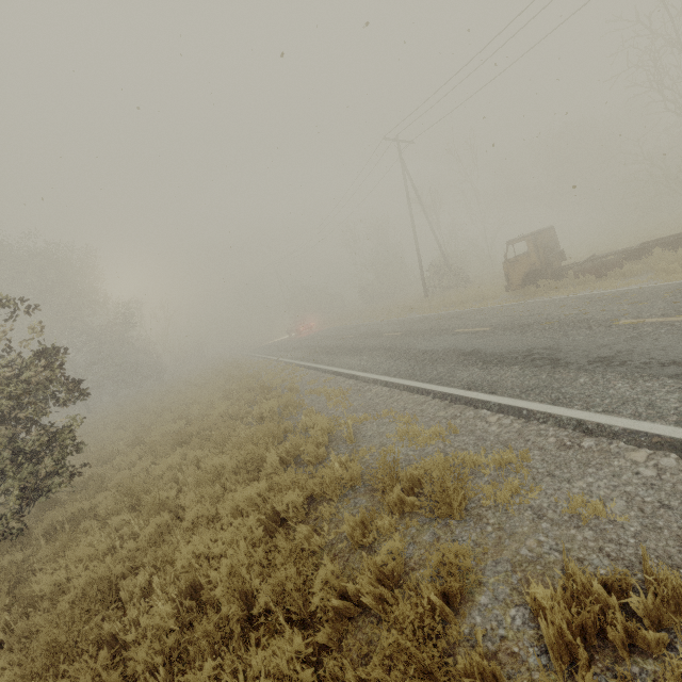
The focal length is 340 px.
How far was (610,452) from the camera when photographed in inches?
155

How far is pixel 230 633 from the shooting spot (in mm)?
3400

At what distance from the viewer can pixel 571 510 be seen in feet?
10.9

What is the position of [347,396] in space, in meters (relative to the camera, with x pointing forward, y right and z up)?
(9.58, 0.19, -1.57)

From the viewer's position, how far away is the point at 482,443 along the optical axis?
5035mm

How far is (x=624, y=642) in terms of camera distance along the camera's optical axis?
2.15 metres

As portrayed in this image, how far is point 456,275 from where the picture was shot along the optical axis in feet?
82.5

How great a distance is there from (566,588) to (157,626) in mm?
3925

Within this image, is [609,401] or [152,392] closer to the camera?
[609,401]

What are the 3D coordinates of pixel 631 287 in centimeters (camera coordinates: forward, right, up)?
(1054, 897, 166)

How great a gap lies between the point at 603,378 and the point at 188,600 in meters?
6.36

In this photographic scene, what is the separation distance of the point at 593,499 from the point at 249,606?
147 inches

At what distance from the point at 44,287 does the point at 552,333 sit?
103 ft

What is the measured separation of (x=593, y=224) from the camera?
34219 millimetres

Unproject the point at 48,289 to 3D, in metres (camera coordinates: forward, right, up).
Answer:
(24.12, -20.69, 3.66)

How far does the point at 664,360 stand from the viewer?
5051 millimetres

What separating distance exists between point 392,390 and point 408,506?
4.60m

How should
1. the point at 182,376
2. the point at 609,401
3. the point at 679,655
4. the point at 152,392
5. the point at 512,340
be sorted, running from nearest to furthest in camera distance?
the point at 679,655
the point at 609,401
the point at 512,340
the point at 152,392
the point at 182,376

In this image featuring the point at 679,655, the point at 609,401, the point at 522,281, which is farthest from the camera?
the point at 522,281

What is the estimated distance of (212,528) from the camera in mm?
5332

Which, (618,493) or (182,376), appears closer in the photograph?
(618,493)

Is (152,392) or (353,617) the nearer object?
(353,617)

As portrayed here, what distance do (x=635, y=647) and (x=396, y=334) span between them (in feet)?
43.3
